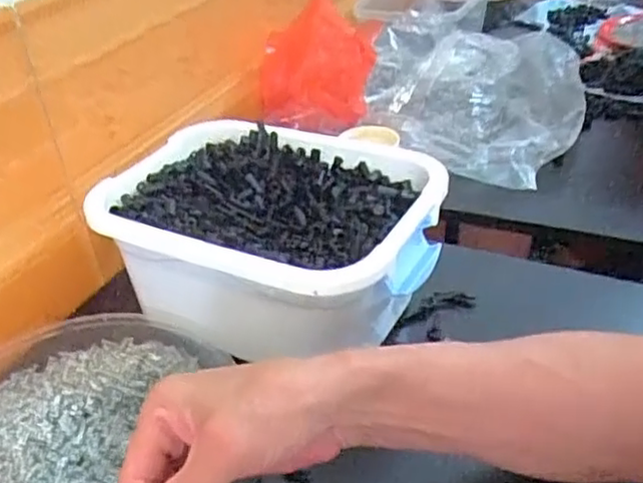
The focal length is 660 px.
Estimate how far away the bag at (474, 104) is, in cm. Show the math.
Edges: (365, 99), (585, 99)
Physical size ≈ 26.5 cm
Apparent size = 585 − 365 = 220 px
Depth = focal length × physical size / apparent size = 660 × 26.5 / 220 = 79.5 cm
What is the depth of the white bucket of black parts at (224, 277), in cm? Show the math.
Edges: (84, 199), (440, 257)
Physical size ≈ 29.2 cm
Apparent size = √((440 − 84)² + (257 − 199)²) = 361 px
Depth = focal length × physical size / apparent size = 660 × 29.2 / 361 = 53.4 cm
